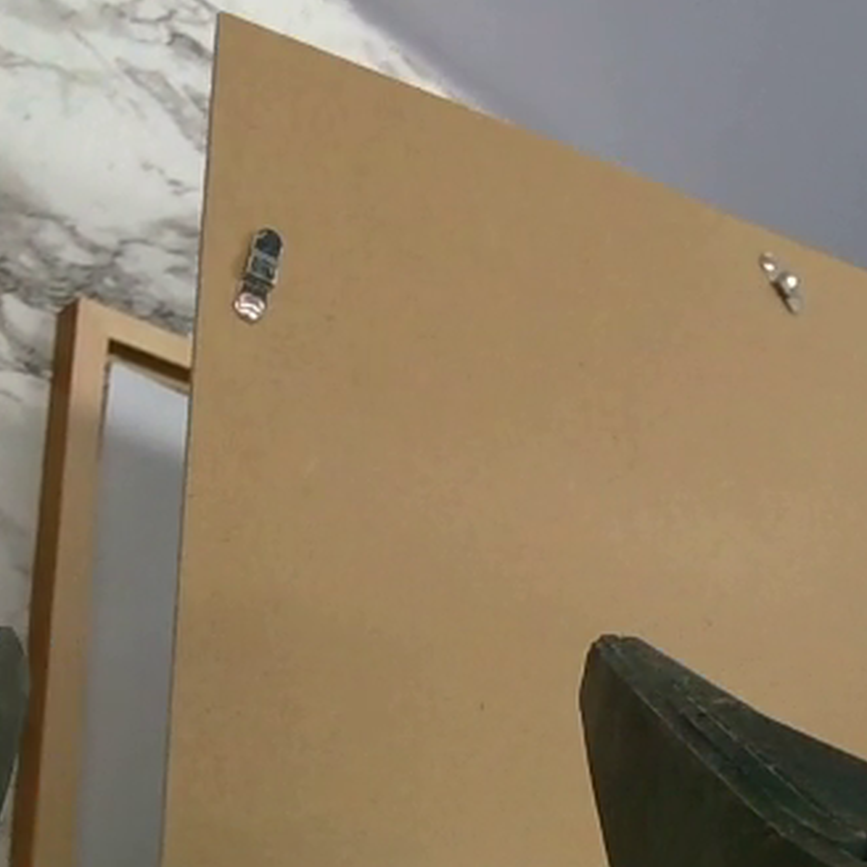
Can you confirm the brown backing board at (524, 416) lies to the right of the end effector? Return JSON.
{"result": true}
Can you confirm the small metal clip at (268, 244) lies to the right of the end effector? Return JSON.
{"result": false}
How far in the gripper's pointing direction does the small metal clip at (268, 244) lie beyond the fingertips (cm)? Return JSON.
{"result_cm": 13.3}
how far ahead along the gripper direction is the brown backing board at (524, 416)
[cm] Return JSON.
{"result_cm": 12.4}
